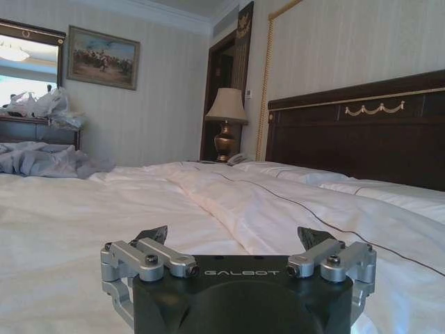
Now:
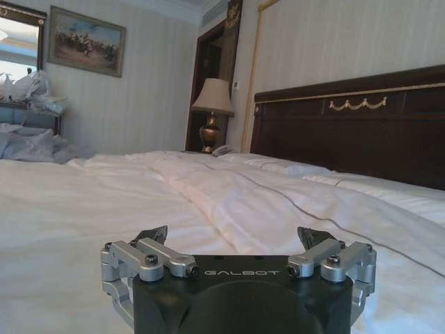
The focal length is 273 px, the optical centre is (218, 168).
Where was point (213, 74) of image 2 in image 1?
[225, 84]
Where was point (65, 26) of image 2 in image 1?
[83, 44]
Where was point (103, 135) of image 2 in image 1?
[120, 147]
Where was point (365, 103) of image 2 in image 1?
[382, 107]
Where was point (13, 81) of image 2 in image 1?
[36, 99]
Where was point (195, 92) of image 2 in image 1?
[208, 102]
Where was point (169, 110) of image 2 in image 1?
[183, 121]
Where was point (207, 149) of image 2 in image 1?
[222, 158]
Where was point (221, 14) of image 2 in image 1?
[232, 24]
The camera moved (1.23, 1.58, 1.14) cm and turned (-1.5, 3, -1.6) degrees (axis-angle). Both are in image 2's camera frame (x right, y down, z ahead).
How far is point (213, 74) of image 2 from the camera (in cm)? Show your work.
Same point in image 1: (225, 84)
Lens distortion: small
Without the rotation = (225, 84) rotated by (1.5, -3, 1.6) degrees = (213, 76)
Shift in y = 76 - 74 = 2 px, too small to triangulate
Depth by eye ≈ 377.0 cm
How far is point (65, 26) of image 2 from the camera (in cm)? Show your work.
Same point in image 1: (83, 44)
Lens distortion: small
Without the rotation = (83, 44) rotated by (1.5, -3, 1.6) degrees = (67, 28)
Shift in x = 67 - 65 = 2 px, too small to triangulate
Depth by eye ≈ 304.8 cm
